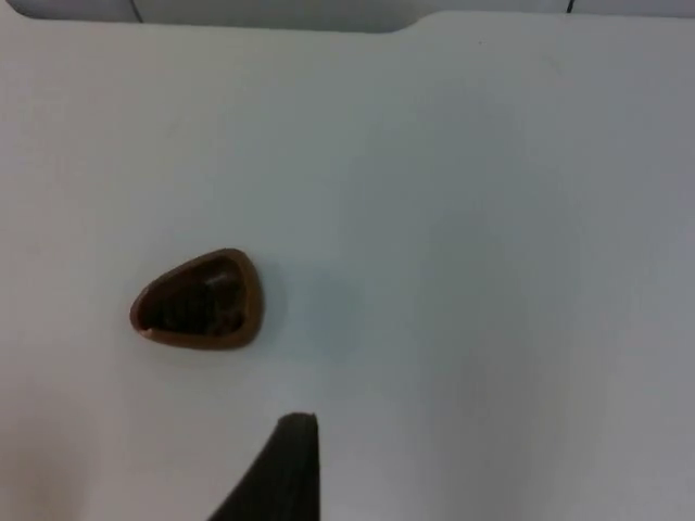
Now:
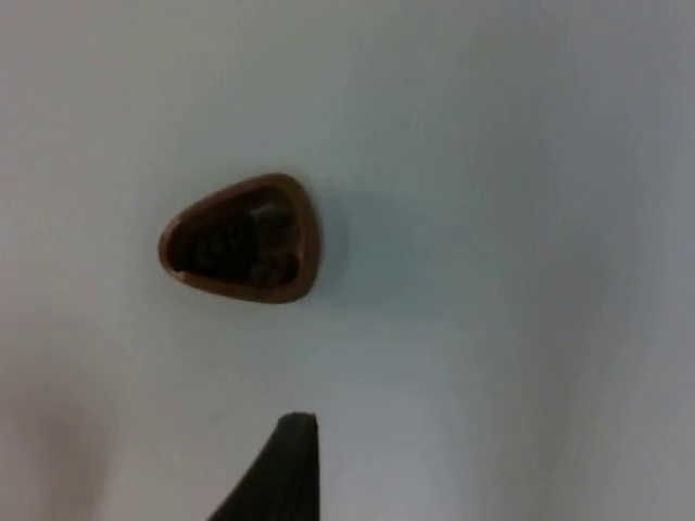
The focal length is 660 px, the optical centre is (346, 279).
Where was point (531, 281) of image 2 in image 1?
[429, 325]
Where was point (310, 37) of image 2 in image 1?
[253, 157]
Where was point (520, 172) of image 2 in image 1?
[415, 245]
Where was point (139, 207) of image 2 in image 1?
[116, 286]
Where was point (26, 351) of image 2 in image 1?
[13, 406]
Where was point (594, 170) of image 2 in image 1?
[470, 242]
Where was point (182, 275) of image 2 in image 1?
[150, 332]
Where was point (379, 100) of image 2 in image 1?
[307, 199]
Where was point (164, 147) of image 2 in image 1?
[138, 239]
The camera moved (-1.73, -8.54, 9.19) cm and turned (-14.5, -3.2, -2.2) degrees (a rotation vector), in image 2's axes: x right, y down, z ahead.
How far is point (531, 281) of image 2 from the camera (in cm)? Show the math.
Match in image 1: (429, 325)
Lens distortion: small
Without the rotation = (429, 325) rotated by (14.5, 3.2, 2.2) degrees = (470, 160)
Parallax in y = 160 - 281 = -121 px
Pixels from centre = 160 - 279 = -119 px
Depth = (focal length * move down - pixels from centre * move ahead) / parallax = (660 * (-8.54) - (-119) * 9.19) / (-121) = (-5636.4 - (-1093.61)) / (-121) = -4542.79 / (-121) = 37.5 cm
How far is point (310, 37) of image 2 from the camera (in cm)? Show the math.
Match in image 1: (253, 157)
Lens distortion: small
Without the rotation = (253, 157) rotated by (14.5, 3.2, 2.2) degrees = (293, -30)
Parallax in y = -30 - 37 = -67 px
Pixels from centre = -30 - 279 = -309 px
Depth = (focal length * move down - pixels from centre * move ahead) / parallax = (660 * (-8.54) - (-309) * 9.19) / (-67) = (-5636.4 - (-2839.71)) / (-67) = -2796.69 / (-67) = 41.7 cm
